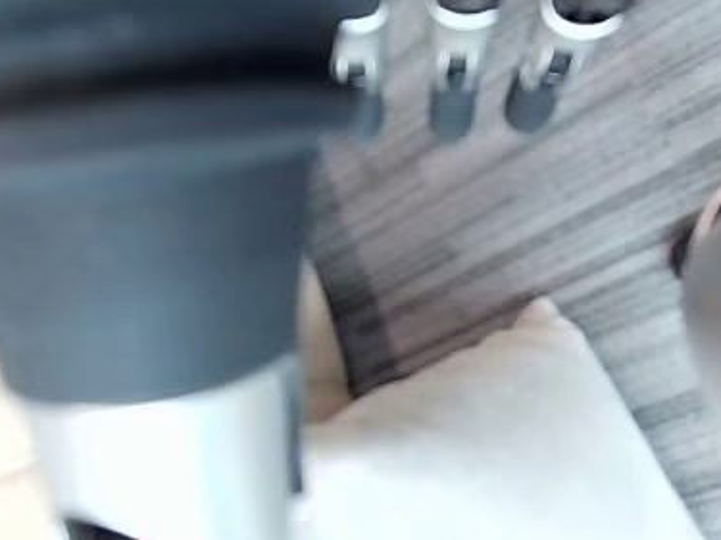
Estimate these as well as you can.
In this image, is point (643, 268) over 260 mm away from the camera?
yes
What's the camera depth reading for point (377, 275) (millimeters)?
633
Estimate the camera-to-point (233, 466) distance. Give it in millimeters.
62
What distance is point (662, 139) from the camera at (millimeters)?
519
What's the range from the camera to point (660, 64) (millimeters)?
526
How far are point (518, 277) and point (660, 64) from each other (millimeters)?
233
